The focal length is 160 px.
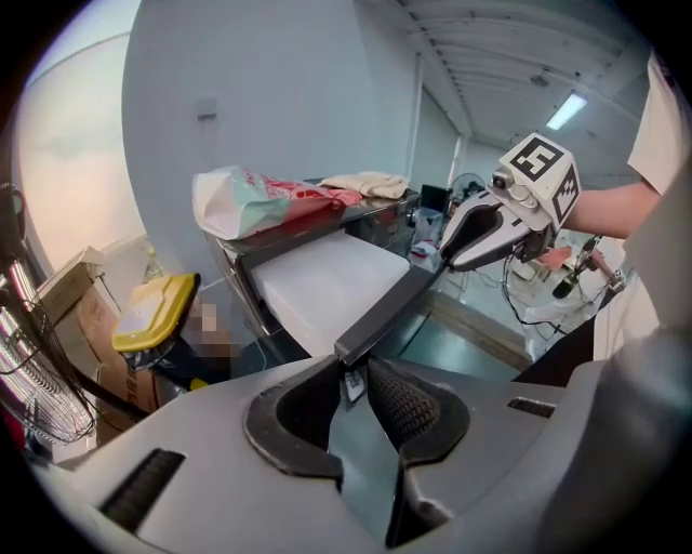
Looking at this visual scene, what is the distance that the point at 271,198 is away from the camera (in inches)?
6.83

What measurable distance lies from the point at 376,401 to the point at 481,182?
4.265 metres

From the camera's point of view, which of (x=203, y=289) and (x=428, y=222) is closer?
(x=203, y=289)

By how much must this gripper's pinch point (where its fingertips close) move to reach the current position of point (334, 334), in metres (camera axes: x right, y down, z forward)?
(-0.021, -0.003, 0.027)

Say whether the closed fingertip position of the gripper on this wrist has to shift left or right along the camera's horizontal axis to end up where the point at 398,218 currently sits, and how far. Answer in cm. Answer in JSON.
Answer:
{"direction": "right", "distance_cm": 11.5}

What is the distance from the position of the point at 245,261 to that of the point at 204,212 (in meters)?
0.102

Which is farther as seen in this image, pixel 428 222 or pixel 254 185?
pixel 428 222

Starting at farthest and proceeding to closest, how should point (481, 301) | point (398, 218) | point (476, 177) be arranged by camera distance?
1. point (476, 177)
2. point (481, 301)
3. point (398, 218)

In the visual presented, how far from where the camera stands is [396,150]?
144.1 cm

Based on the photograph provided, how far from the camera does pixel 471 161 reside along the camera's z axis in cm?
352.7

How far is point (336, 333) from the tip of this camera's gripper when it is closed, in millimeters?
34

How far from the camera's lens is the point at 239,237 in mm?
166

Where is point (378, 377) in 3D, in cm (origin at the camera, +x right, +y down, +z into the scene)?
(1.8, 6.3, 9.2)

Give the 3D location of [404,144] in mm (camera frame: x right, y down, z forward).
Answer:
(623, -1495, 1508)

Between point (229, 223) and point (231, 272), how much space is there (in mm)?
62

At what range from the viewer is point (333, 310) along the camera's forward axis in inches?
5.85

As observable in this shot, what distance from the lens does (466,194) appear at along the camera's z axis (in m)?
2.899

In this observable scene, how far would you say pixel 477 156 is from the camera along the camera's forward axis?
3.375m

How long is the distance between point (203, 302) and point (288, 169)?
0.819 m

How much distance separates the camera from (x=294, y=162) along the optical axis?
799 mm

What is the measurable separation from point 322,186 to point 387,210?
21.8 cm

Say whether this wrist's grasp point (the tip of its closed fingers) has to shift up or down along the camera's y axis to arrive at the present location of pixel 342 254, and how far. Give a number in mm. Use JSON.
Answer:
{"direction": "up", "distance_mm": 83}

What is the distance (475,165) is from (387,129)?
4.404 meters

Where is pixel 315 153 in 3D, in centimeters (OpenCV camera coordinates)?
(-21.2, -75.9, 85.8)

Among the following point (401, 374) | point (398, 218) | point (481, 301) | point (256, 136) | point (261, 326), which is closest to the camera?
point (401, 374)

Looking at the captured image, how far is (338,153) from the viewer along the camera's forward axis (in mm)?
982

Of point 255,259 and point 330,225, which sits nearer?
point 255,259
